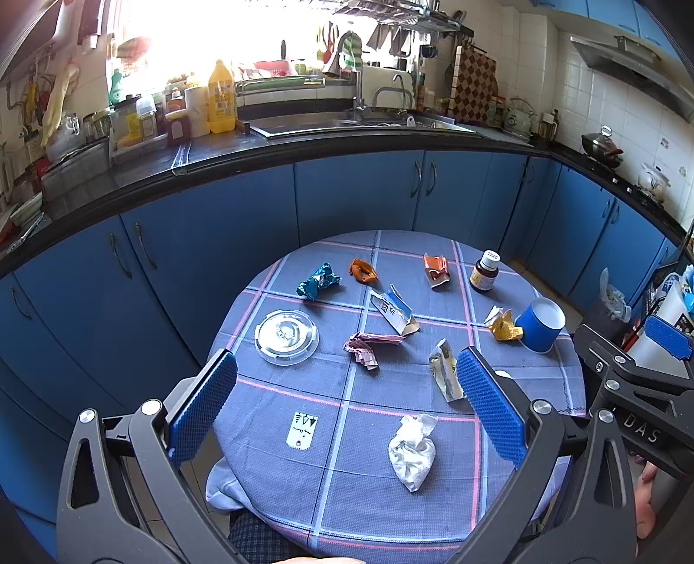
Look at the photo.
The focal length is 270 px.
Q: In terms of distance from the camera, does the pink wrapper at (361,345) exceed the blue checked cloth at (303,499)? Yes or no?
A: yes
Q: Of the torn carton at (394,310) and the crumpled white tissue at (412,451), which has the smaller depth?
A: crumpled white tissue
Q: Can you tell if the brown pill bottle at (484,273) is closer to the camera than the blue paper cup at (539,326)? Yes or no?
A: no
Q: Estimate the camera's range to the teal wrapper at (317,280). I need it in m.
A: 0.400
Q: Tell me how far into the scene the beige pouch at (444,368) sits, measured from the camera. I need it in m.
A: 0.284
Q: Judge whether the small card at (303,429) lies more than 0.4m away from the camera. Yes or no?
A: no
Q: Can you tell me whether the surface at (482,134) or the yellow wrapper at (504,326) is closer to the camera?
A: yellow wrapper at (504,326)
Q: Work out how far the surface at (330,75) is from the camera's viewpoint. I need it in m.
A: 0.659
